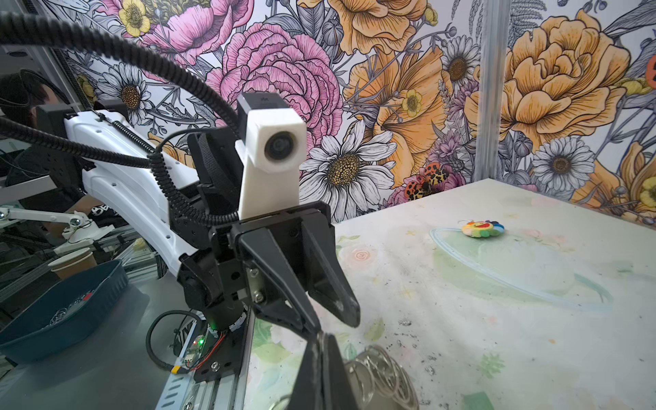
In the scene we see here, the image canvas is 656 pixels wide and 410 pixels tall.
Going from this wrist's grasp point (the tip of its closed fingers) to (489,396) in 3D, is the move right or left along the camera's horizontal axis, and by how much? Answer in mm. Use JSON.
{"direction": "right", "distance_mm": 184}

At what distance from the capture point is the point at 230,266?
0.179m

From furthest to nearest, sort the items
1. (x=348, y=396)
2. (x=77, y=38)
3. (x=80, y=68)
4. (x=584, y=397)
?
(x=80, y=68), (x=584, y=397), (x=77, y=38), (x=348, y=396)

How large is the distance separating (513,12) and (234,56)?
681mm

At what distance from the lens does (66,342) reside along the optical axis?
463 mm

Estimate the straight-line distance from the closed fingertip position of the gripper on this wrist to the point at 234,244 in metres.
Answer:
0.095

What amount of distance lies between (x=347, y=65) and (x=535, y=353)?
24.80 inches

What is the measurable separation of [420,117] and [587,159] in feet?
1.193

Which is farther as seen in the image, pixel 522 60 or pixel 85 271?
pixel 85 271

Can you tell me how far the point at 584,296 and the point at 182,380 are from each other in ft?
1.948

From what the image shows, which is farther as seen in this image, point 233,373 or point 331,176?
point 331,176

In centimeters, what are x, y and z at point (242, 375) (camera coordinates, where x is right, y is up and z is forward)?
(-11.4, -21.5, 33.4)

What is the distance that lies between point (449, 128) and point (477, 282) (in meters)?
0.483

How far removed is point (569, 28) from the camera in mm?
469

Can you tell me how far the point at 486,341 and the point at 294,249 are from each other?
0.953ft

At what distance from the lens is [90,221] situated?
3.272 ft

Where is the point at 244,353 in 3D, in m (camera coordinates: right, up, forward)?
(-0.122, -0.202, 0.365)

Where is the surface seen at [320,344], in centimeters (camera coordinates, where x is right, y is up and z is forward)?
(0.0, -4.2, 8.1)

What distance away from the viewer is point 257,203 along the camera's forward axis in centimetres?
17.2

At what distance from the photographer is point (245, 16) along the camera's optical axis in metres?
0.518

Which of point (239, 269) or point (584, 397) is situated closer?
point (239, 269)

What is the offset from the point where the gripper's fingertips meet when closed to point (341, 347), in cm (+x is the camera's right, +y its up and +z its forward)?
(3.1, -12.8, 24.2)

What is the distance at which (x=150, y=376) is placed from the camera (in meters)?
0.369

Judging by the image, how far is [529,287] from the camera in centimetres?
35.2

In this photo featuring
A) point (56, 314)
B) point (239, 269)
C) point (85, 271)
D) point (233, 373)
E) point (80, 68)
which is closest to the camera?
point (239, 269)

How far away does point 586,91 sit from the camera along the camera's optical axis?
0.467 m

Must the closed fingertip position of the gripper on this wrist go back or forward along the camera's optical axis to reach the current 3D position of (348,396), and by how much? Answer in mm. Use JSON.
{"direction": "back", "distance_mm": 33}
